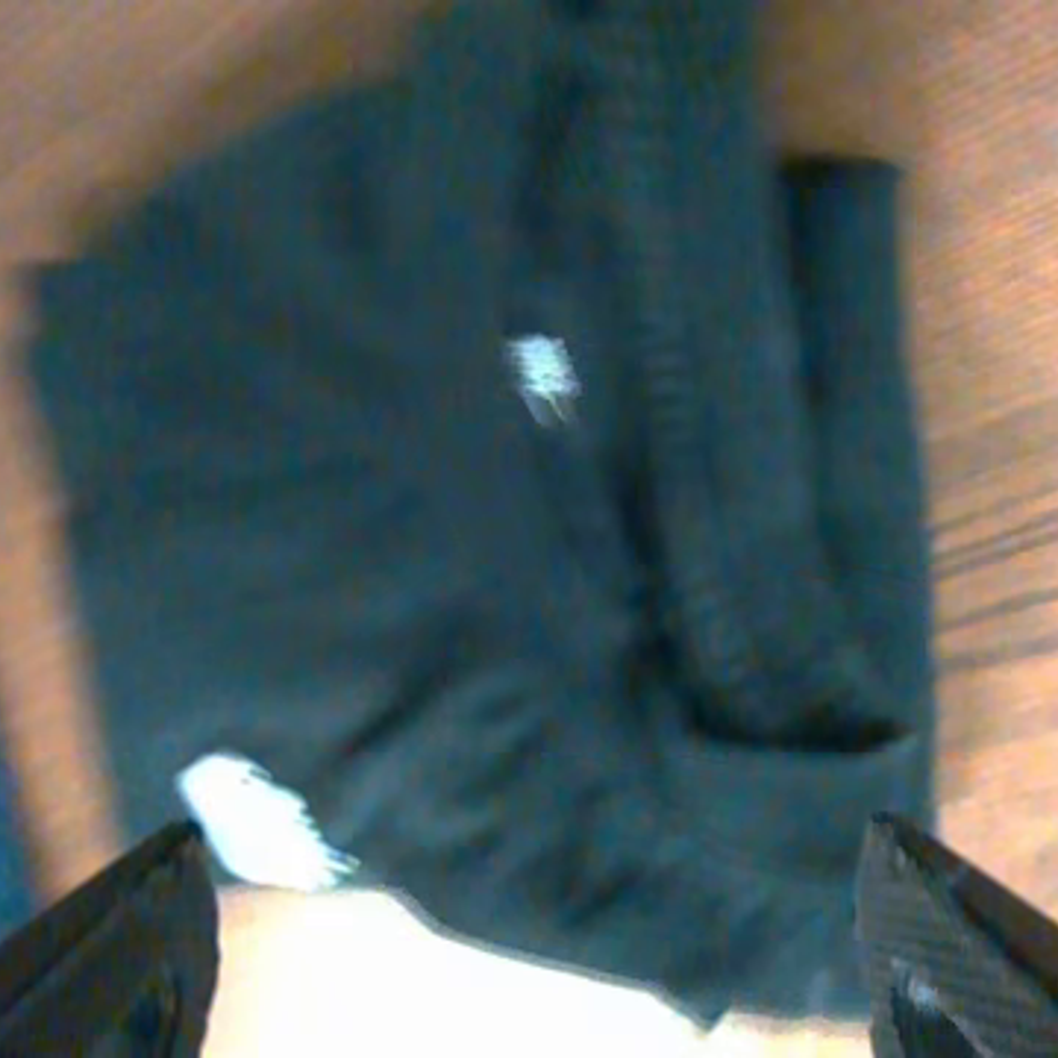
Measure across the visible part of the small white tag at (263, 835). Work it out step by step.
Physical size: about 3.6 cm
Edges: (197, 762), (311, 888)
Size in the image = sqrt((311 - 197)^2 + (888 - 762)^2) = 170 px
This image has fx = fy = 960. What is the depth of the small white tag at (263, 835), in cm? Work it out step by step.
Distance from the camera = focal length * physical size / size in the image = 960 * 3.6 / 170 = 20.3 cm
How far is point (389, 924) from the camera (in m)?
0.260
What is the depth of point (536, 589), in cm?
17.1
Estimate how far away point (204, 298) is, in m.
0.183
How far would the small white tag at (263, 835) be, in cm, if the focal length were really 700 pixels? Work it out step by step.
Distance from the camera = focal length * physical size / size in the image = 700 * 3.6 / 170 = 14.8 cm
